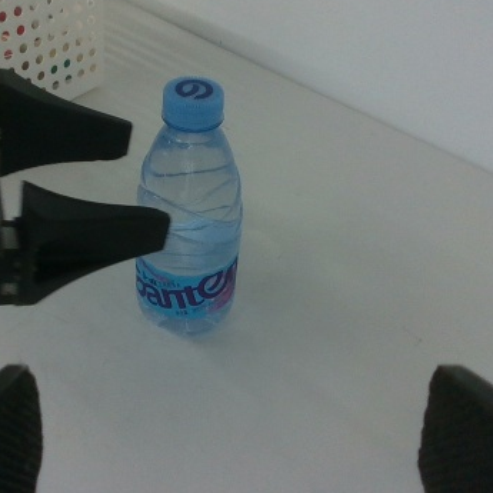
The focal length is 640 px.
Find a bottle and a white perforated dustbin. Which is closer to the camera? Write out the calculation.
Bottle: pixel (190, 213), depth ≈ 34.2 cm
White perforated dustbin: pixel (30, 36), depth ≈ 54.6 cm
Comparison: 34.2 < 54.6
Closer to the camera: bottle
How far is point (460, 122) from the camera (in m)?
0.56
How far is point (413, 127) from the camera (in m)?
0.59
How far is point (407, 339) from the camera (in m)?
0.42
